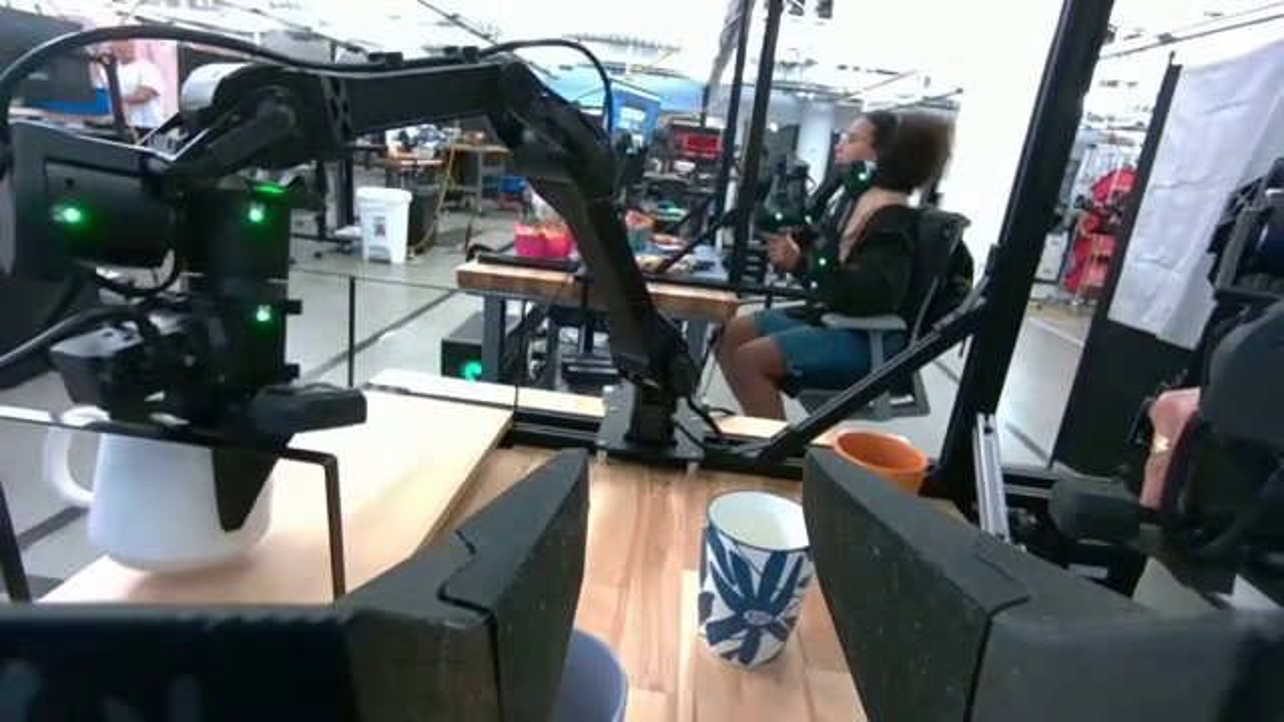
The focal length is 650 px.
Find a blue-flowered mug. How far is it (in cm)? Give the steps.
Position in the image: (755, 552)
Opposite edges: (752, 665), (761, 492)
Span in the image = √((761 − 752)² + (665 − 492)²) = 173 px
Actual span ≈ 12.5 cm
Depth = focal length × actual span / span in the image = 650 × 12.5 / 173 = 47.0 cm
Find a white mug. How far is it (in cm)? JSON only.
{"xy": [157, 532], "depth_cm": 38.7}
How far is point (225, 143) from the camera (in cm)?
34.5
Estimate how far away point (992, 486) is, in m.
0.700
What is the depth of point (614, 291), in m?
0.656
